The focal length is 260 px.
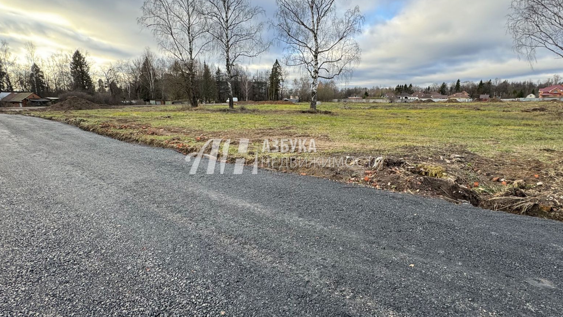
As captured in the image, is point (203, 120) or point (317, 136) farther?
point (203, 120)

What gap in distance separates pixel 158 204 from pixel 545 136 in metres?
11.2

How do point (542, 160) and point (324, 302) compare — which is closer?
point (324, 302)

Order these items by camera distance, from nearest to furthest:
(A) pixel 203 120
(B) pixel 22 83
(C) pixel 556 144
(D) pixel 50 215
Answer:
1. (D) pixel 50 215
2. (C) pixel 556 144
3. (A) pixel 203 120
4. (B) pixel 22 83

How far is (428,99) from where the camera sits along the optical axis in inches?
3122

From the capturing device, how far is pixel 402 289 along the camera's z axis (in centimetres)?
172

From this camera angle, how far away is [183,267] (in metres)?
1.95

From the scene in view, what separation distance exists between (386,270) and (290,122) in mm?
11273

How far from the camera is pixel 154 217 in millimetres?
2780

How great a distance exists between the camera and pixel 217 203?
319cm

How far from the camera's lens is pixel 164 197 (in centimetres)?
333

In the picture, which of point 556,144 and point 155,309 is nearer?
point 155,309

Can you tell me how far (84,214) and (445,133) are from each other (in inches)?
414

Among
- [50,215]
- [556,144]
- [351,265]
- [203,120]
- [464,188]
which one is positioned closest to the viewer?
[351,265]

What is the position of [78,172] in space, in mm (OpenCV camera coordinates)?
(-3422, 237, 4350)

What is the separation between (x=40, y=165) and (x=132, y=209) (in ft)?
11.0

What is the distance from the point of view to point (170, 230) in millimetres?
2498

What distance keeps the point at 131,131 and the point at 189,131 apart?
196 cm

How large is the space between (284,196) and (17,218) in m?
2.92

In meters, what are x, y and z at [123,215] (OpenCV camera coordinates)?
(-1.72, 0.62, 2.81)

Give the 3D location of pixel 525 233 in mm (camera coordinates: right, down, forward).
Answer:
(2395, 736, 2489)

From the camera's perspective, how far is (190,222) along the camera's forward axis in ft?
8.76

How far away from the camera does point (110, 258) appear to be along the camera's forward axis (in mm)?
2064
